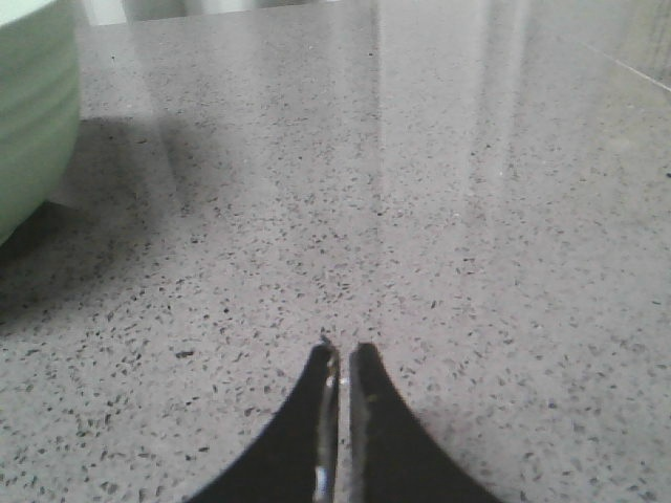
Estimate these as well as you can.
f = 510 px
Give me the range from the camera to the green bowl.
The distance from the camera to the green bowl is 18 centimeters.
